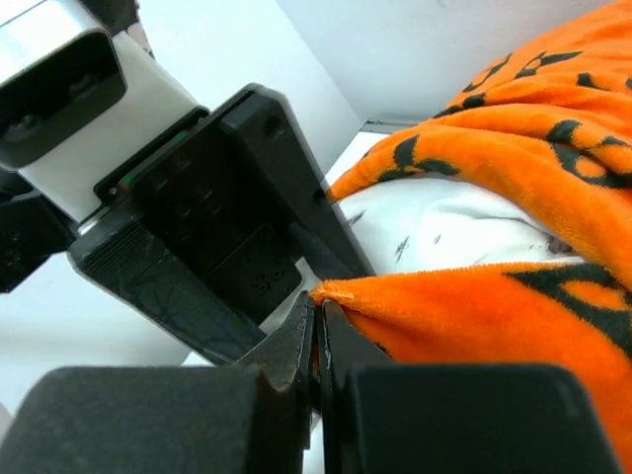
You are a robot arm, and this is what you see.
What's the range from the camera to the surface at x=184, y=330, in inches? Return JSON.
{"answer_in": 4.9}

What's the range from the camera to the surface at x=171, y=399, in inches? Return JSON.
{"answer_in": 1.2}

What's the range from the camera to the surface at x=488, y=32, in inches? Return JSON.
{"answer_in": 19.7}

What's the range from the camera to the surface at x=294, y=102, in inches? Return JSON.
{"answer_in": 31.8}

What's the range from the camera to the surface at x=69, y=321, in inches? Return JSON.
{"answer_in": 27.9}

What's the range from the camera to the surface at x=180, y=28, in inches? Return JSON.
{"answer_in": 25.9}

